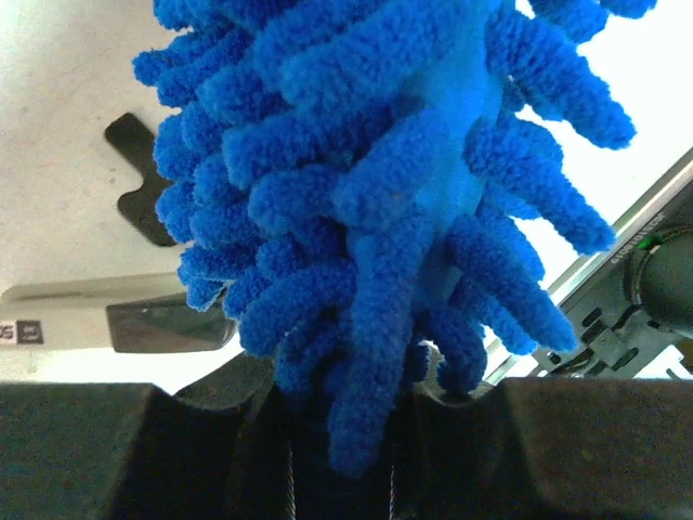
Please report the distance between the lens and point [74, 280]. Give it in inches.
10.0 inches.
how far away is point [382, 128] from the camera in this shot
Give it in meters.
0.070 meters.
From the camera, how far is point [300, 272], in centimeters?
7.7 centimeters.
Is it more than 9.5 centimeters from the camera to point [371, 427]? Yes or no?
No.
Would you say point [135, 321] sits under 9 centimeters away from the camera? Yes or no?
No.
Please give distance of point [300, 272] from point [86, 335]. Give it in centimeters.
18.9 centimeters.
